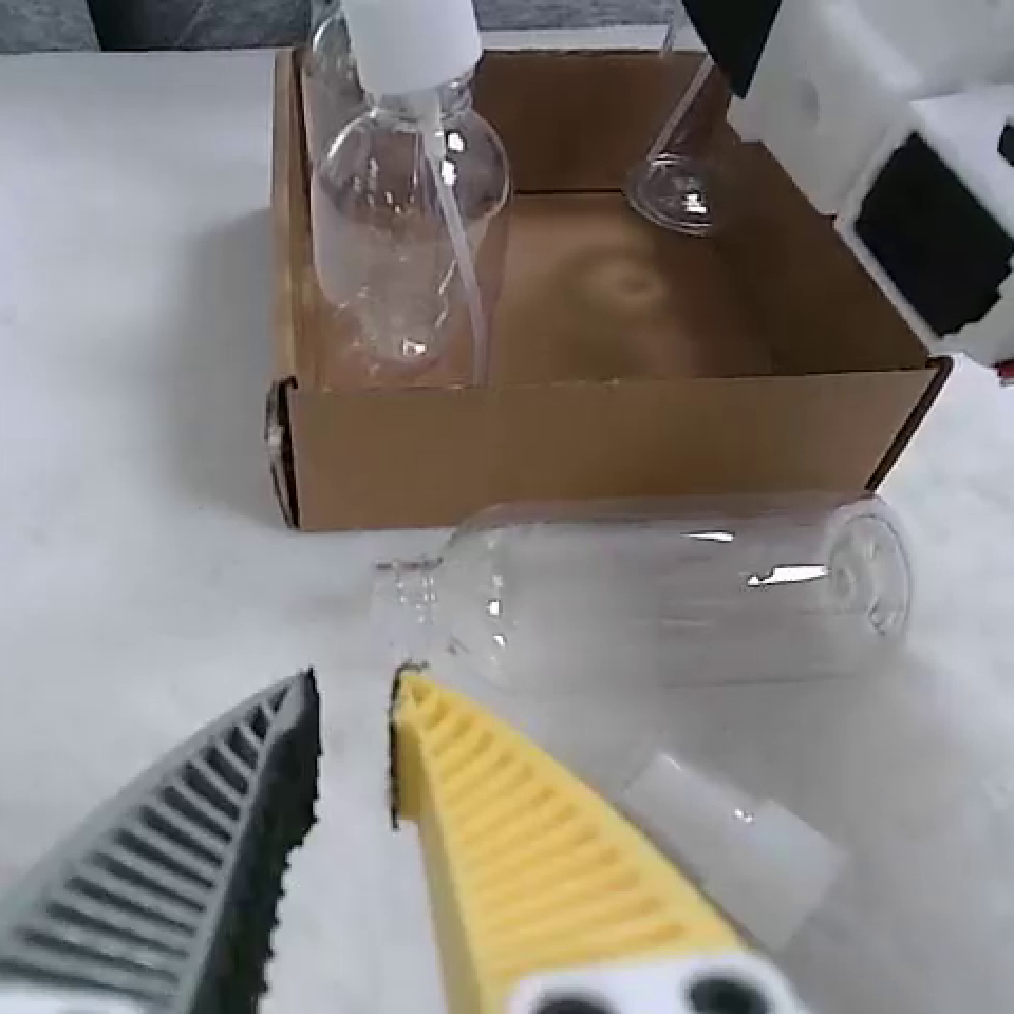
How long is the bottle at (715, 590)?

131 millimeters

